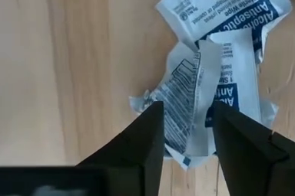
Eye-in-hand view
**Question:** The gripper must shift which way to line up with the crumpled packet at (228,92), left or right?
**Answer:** Right.

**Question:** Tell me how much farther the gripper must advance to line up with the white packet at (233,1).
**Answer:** 10 mm or so.

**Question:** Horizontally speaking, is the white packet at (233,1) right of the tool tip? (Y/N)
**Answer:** Y.

